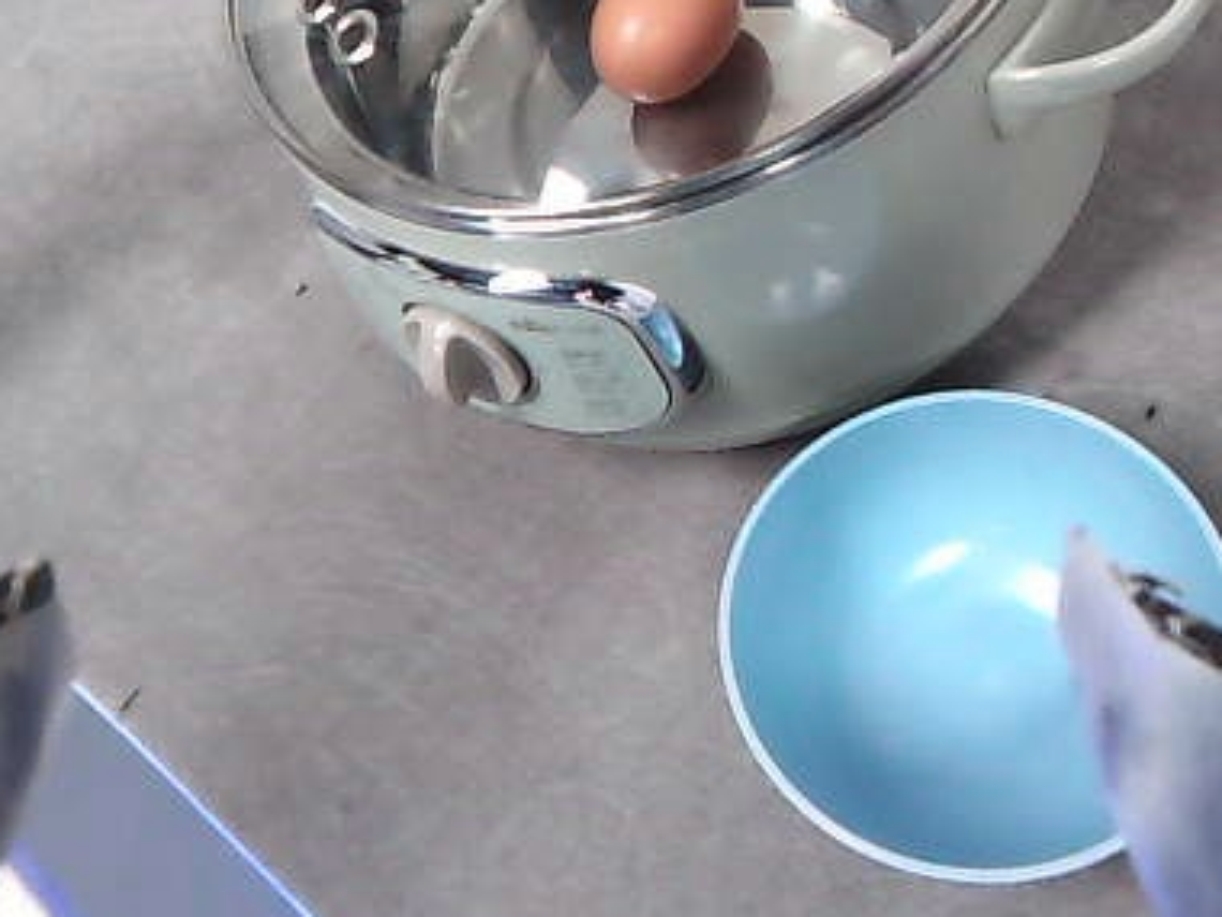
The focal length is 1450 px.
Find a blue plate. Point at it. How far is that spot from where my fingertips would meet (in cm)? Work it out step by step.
Where the fingertips would meet: pixel (577, 600), depth ≈ 13.4 cm
Blue plate: pixel (898, 686), depth ≈ 38.5 cm
Ahead = object depth - fingertip depth = 38.5 - 13.4 = 25.1 cm
Right of the fingertips ≈ 8.5 cm
Down from the fingertips ≈ 7.1 cm
Straight-line distance = sqrt(ahead^2 + right^2 + down^2) = sqrt(25.1^2 + 8.5^2 + 7.1^2) = 27.4 cm
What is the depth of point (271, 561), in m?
0.48
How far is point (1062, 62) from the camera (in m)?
0.33
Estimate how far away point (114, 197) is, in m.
0.60
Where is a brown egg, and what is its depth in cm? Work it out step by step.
Pixel: (664, 27)
Edges: (593, 19), (738, 19)
Apparent size = 738 - 593 = 145 px
True size ≈ 4.4 cm
Depth = focal length * true size / apparent size = 1450 * 4.4 / 145 = 44.0 cm
